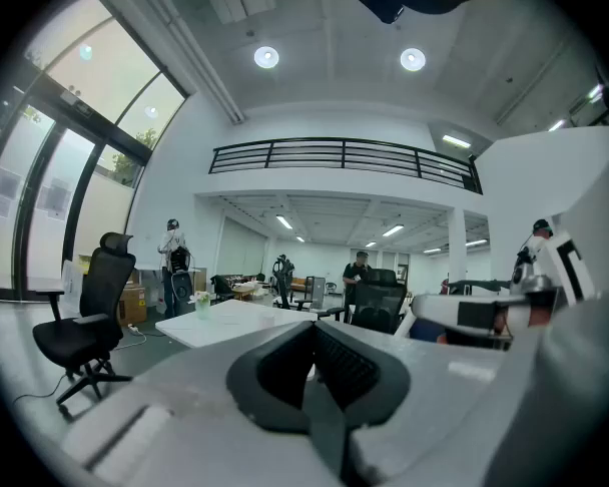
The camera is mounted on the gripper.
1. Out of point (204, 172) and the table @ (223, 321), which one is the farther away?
point (204, 172)
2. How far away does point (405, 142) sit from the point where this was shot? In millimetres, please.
2569
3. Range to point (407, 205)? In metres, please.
2.894
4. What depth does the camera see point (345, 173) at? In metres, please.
2.412
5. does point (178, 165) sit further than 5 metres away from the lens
Nope.
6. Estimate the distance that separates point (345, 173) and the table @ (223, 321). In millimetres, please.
2605
